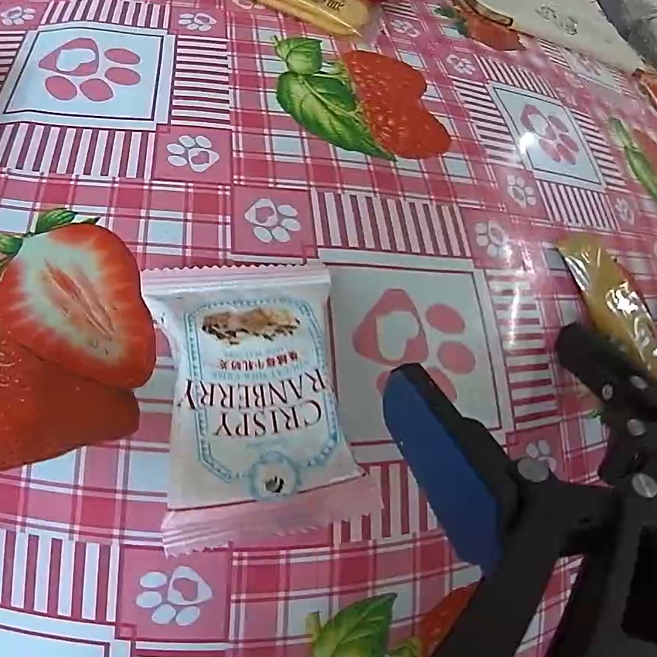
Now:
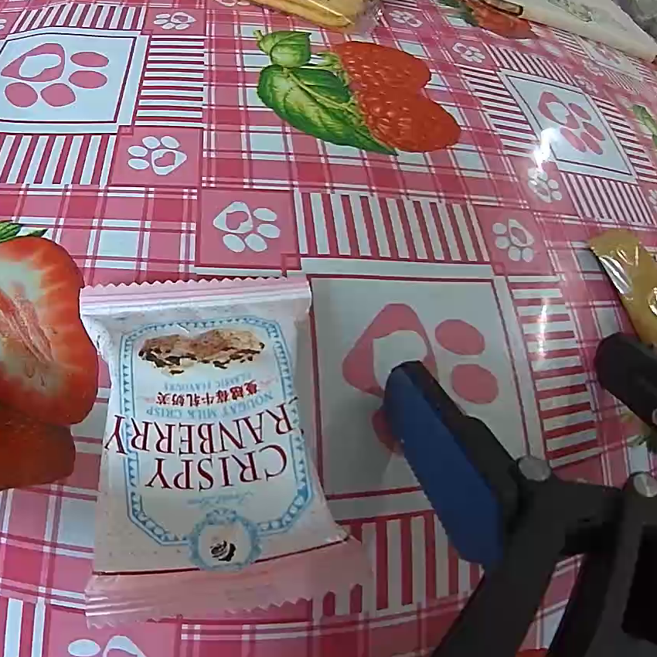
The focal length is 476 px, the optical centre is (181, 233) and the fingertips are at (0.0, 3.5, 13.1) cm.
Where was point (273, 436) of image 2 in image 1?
[310, 393]
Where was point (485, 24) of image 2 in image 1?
[476, 34]
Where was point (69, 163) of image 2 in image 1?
[114, 157]
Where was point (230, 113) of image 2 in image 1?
[254, 116]
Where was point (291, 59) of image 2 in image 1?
[304, 66]
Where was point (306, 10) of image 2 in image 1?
[317, 18]
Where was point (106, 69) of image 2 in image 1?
[138, 67]
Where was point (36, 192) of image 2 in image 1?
[86, 183]
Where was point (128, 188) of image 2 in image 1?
[170, 182]
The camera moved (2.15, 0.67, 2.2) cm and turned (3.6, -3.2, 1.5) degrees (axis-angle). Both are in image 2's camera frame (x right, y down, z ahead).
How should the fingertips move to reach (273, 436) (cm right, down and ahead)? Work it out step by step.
In image 1: (310, 393)
Lens distortion: significant, but it mostly cancels in the depth
Without the rotation = (310, 393) rotated by (-3.6, 3.2, -1.5) degrees = (347, 426)
Disparity in x = 347 - 273 = 74 px
Pixels from centre = 347 - 181 = 166 px
Depth = (focal length · move right - pixels from centre · move ahead) / disparity = (476 · 2.15 - 166 · 2.2) / 74 = (1023.4 - 365.2) / 74 = 658.2 / 74 = 8.9 cm
Right of the camera ≈ 1.8 cm
Down from the camera ≈ 4.1 cm
Offset = (right, down, depth) - fingertips = (1.8, 4.1, 8.9) - (0.0, 3.5, 13.1) = (1.8, 0.6, -4.2) cm
Would the fingertips close on that exact spot? maybe
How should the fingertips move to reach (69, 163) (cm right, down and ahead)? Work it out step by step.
In image 1: (114, 157)
Lens distortion: small
Without the rotation = (114, 157) rotated by (-3.6, 3.2, -1.5) degrees = (140, 189)
Disparity in x = 140 - 69 = 71 px
Pixels from centre = 140 - 181 = -41 px
Depth = (focal length · move right - pixels from centre · move ahead) / disparity = (476 · 2.15 - (-41) · 2.2) / 71 = (1023.4 - (-90.2)) / 71 = 1113.6 / 71 = 15.7 cm
Right of the camera ≈ -3.8 cm
Down from the camera ≈ -2.4 cm
Offset = (right, down, depth) - fingertips = (-3.8, -2.4, 15.7) - (0.0, 3.5, 13.1) = (-3.8, -5.9, 2.6) cm
Would the fingertips close on that exact spot? no
